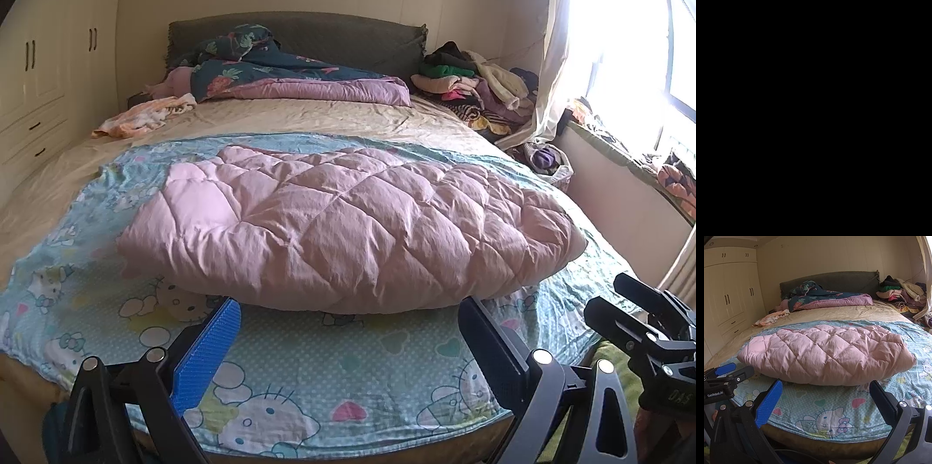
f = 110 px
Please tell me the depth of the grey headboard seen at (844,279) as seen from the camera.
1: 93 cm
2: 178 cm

2

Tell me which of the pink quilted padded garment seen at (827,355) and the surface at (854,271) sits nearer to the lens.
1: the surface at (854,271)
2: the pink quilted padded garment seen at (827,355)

2

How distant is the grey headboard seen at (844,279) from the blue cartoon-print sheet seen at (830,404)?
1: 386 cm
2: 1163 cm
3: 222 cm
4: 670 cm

3

